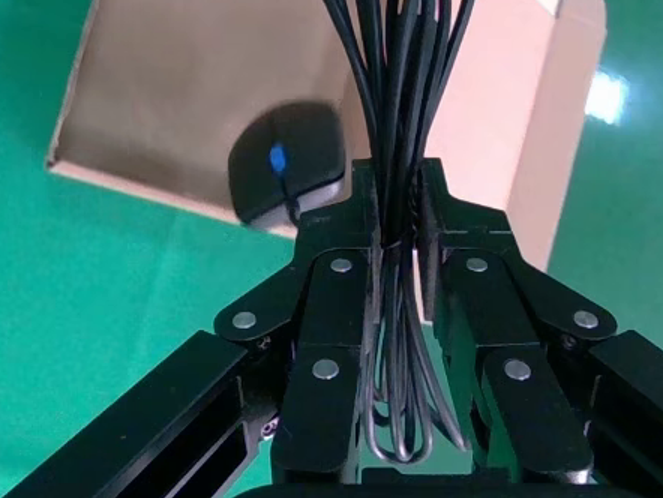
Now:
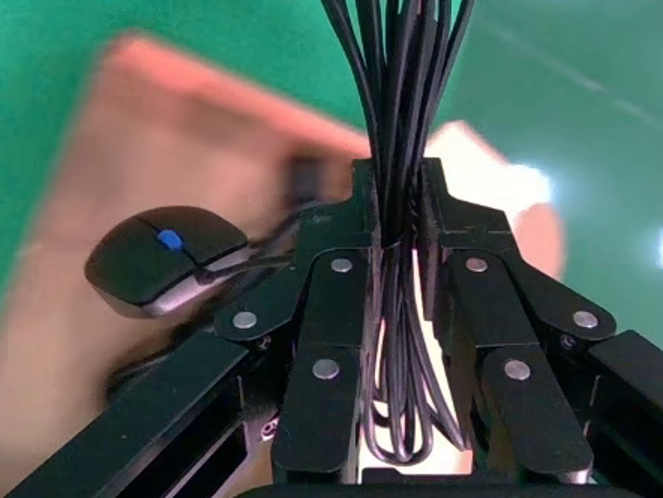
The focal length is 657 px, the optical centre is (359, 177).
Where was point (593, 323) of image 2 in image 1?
on the gripper
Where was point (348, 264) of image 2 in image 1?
on the gripper
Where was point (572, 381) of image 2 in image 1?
on the gripper
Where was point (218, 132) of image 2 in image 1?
out of view
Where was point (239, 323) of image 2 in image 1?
on the gripper
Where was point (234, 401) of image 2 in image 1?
on the gripper
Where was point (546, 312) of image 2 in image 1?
on the gripper
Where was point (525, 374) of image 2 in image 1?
on the gripper
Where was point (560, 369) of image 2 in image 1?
on the gripper
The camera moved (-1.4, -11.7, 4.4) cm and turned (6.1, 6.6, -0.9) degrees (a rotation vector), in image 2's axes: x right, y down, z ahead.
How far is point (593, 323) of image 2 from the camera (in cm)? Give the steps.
Same point in image 1: it moves with the camera, so can't triangulate
Estimated depth: about 10.0 cm
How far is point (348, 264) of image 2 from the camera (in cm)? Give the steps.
Same point in image 1: it moves with the camera, so can't triangulate
Estimated depth: about 11.4 cm
